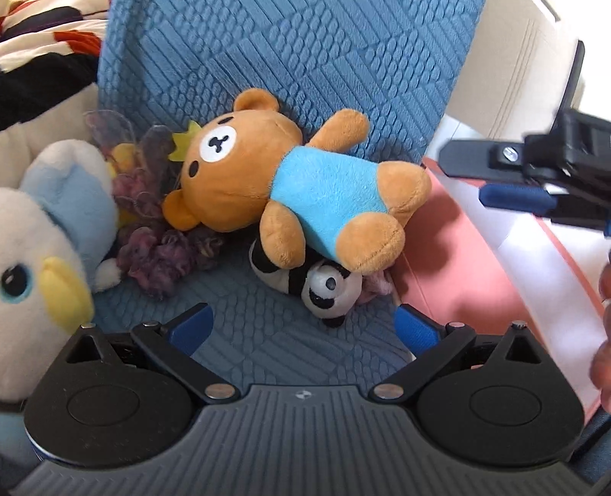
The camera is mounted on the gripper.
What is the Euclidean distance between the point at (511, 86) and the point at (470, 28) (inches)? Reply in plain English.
Going straight from the point at (511, 86) to the point at (470, 28) covers 8.4 inches.
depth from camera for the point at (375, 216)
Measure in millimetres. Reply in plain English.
From the viewpoint of this photo, the point at (375, 216) is 194 millimetres away.
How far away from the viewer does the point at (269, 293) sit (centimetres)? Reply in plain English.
The depth of the point at (269, 293) is 25.4 centimetres.
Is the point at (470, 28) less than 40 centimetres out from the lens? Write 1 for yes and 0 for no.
1
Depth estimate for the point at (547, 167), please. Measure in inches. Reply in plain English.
The point at (547, 167) has a depth from the camera of 5.1 inches.
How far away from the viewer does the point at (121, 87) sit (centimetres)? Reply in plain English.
The point at (121, 87) appears at a camera distance of 20.6 centimetres.
